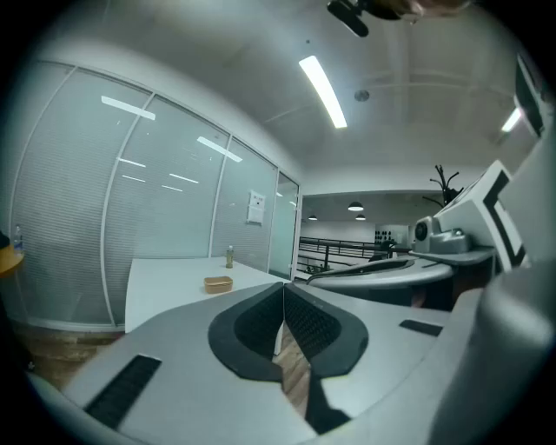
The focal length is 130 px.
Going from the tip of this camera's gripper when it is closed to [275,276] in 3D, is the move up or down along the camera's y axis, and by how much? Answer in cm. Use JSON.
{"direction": "down", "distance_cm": 41.8}

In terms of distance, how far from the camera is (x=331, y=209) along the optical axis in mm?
5015

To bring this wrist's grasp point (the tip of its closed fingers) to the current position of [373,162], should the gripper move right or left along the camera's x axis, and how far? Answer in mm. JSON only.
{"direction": "right", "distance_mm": 1846}

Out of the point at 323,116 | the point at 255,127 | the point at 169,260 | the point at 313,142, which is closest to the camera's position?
the point at 169,260

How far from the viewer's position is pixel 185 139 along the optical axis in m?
1.065

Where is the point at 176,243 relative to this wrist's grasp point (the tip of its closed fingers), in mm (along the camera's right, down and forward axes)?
(-1022, 168, 978)

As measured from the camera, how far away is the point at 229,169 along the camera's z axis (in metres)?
1.559

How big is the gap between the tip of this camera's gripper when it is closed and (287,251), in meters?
2.706

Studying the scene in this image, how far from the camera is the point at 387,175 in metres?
1.962

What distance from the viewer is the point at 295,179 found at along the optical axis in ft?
9.348

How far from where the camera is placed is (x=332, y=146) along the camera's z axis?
108.08 inches

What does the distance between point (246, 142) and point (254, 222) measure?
118.3cm

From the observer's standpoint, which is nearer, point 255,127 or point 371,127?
point 255,127

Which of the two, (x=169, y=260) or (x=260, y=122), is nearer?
(x=169, y=260)

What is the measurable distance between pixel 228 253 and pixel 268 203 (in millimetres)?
1250

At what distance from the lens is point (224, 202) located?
1.528 m

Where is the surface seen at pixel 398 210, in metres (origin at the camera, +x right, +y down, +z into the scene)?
(4.902, -0.440, 4.337)

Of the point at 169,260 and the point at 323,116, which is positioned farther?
the point at 323,116

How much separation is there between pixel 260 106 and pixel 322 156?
1.805m

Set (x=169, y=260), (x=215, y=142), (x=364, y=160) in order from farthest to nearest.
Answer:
(x=364, y=160)
(x=215, y=142)
(x=169, y=260)

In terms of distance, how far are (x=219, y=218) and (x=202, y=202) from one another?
0.910 feet

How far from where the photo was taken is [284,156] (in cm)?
248.3

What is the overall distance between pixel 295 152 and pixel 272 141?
84.6 cm

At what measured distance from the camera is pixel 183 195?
3.708 ft

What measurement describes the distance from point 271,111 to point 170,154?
1.818 m

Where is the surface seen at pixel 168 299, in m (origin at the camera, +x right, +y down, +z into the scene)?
(-0.535, 0.377, 0.464)

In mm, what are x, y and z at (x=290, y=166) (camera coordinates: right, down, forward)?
(229, -1177, 2677)
